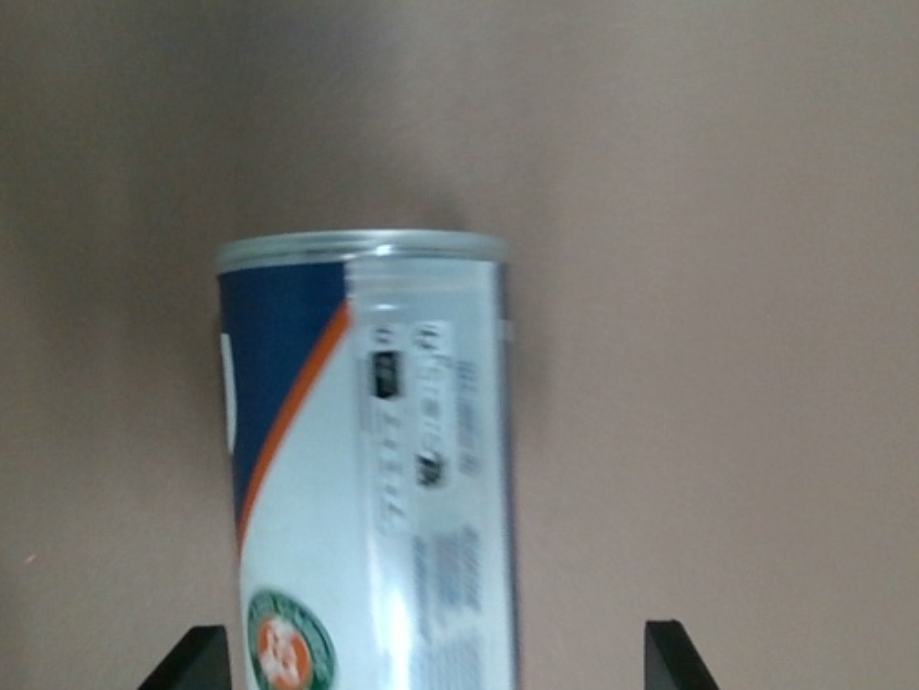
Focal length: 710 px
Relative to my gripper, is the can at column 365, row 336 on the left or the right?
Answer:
left
